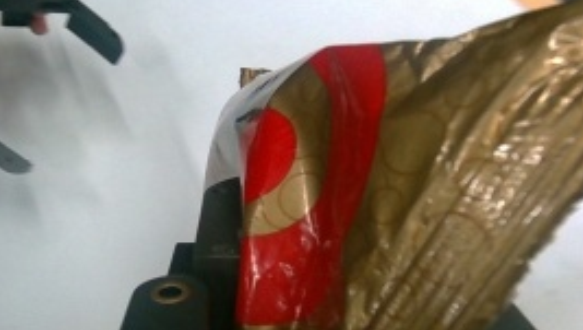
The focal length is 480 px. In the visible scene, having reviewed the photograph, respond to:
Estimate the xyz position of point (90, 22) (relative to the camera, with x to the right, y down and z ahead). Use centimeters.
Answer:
(-12.2, -8.6, 28.2)

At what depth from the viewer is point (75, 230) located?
281mm

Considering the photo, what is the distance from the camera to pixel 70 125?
322mm

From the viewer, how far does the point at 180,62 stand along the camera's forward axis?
0.361 m

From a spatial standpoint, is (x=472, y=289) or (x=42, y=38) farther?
(x=42, y=38)

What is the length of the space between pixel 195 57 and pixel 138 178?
0.112 meters

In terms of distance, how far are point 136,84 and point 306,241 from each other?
1.008ft

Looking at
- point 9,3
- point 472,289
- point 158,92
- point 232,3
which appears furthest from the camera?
point 232,3

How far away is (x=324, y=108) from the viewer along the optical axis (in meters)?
0.075

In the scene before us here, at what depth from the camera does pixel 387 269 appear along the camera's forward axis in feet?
0.203

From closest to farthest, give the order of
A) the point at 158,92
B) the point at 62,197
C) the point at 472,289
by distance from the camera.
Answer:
the point at 472,289 → the point at 62,197 → the point at 158,92

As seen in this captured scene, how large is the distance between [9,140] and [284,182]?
1.003 feet

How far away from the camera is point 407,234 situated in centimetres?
6.1

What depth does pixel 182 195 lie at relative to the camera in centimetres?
30.1

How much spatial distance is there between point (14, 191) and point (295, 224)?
0.282 m

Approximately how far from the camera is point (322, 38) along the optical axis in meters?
0.387

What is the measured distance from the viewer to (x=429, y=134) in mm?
62

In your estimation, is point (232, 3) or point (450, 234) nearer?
point (450, 234)

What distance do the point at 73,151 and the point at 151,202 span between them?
6.9 cm

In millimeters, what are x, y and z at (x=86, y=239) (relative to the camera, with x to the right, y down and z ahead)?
(-126, 45, 279)

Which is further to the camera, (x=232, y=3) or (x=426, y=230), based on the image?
(x=232, y=3)

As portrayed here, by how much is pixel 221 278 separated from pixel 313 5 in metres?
0.361

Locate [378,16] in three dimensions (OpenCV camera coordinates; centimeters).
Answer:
(7.1, -12.2, 40.6)
